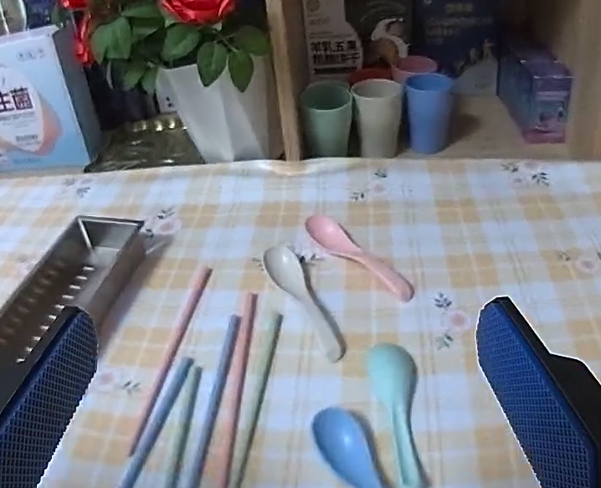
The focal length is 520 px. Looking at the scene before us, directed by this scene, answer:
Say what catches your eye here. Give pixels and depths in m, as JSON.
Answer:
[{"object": "desk", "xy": [541, 206], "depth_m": 0.572}, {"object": "pink chopstick", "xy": [173, 348], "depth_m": 0.456}, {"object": "mint-green spoon", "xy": [395, 398], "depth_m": 0.386}, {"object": "pink spoon", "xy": [357, 256], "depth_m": 0.515}, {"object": "blue spoon", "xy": [370, 474], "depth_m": 0.335}, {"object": "light-blue box", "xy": [14, 114], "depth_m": 0.753}]

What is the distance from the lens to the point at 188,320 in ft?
1.593

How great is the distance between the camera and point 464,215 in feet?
1.883

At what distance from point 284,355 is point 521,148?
1.643ft

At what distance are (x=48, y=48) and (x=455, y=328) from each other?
67.8 cm

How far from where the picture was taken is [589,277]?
47.0 centimetres

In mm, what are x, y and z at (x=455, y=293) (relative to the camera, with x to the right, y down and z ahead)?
(148, 50, 481)

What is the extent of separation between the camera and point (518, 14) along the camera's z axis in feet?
2.700

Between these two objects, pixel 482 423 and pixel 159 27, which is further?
pixel 159 27

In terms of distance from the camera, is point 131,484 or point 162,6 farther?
point 162,6

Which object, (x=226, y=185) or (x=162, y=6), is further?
(x=226, y=185)

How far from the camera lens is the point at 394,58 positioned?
771mm

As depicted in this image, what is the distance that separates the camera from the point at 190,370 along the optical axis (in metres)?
0.437

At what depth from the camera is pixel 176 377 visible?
0.429 meters

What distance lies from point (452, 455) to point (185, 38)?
48.9cm

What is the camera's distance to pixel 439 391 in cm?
39.9

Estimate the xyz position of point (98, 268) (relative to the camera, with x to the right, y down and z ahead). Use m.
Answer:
(-0.227, 0.032, 0.555)

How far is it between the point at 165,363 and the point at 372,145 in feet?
1.390
